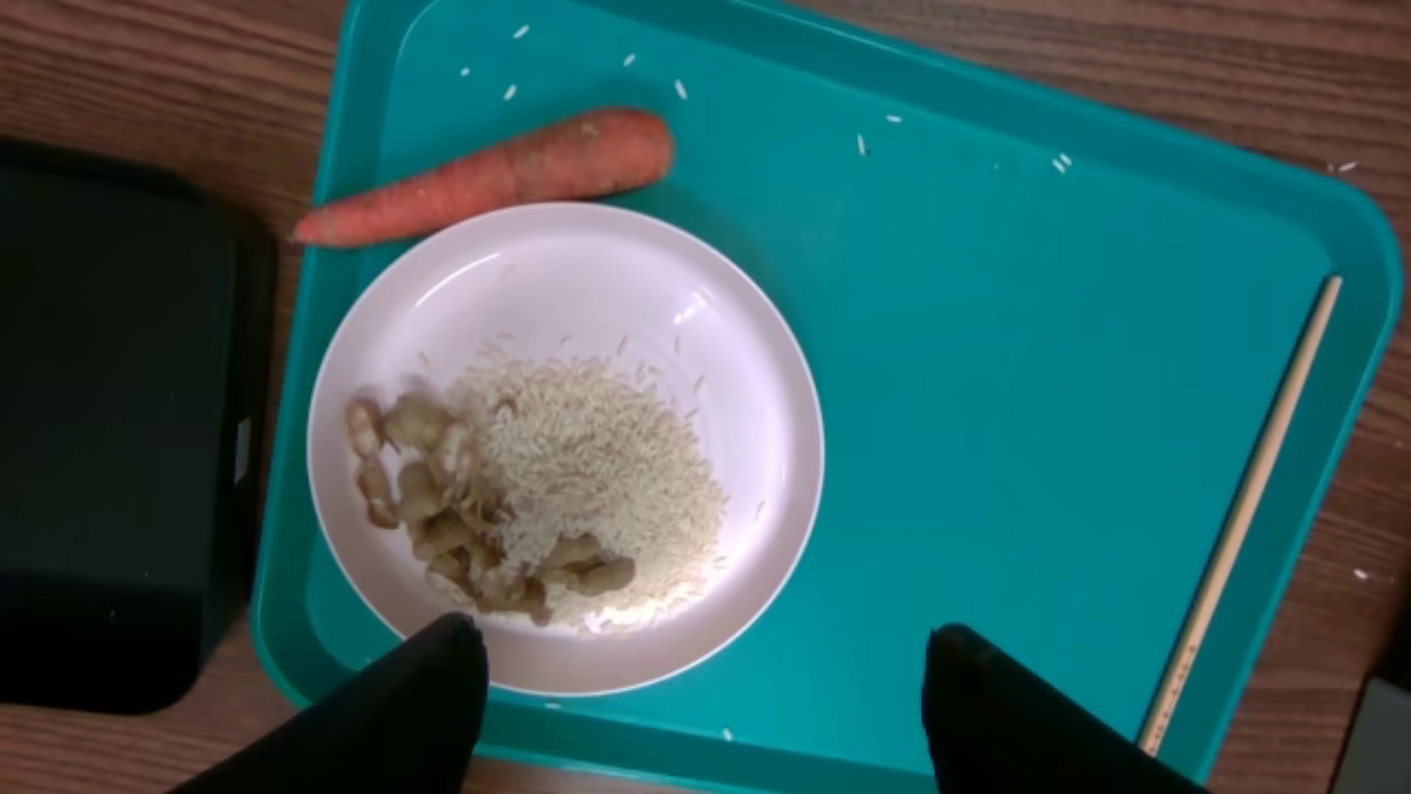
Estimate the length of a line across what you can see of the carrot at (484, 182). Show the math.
Real span: about 12.7 cm
Edges: (293, 230), (671, 136)
Span in pixels = sqrt((671 - 293)^2 + (230 - 136)^2) = 390 px
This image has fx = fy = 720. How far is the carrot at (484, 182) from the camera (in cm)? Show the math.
Depth = focal length * real span / span in pixels = 720 * 12.7 / 390 = 23.4 cm
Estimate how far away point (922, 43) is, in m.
0.264
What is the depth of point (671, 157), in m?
0.244
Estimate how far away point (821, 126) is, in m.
0.265
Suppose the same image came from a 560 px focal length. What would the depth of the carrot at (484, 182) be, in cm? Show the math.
Depth = focal length * real span / span in pixels = 560 * 12.7 / 390 = 18.2 cm
